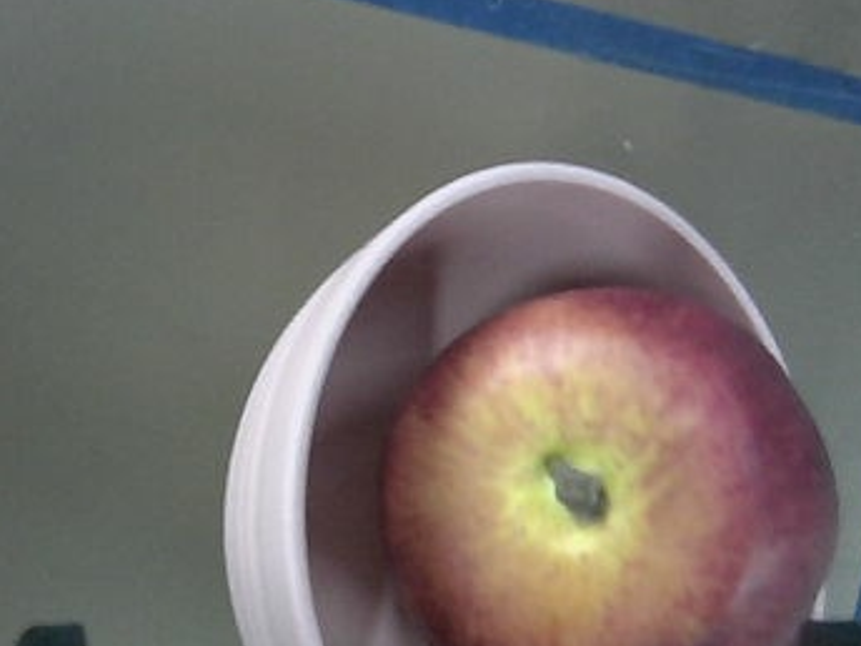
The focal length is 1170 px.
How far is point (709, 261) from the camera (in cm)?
23.2
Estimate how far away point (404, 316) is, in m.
0.218
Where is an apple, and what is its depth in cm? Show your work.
Pixel: (614, 499)
Edge pixels: (392, 559), (824, 451)
Apparent span = sqrt((824 - 392)**2 + (559 - 451)**2) = 445 px
Real span ~ 7.4 cm
Distance from the camera = focal length * real span / apparent span = 1170 * 7.4 / 445 = 19.5 cm
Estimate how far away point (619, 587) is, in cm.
18.9
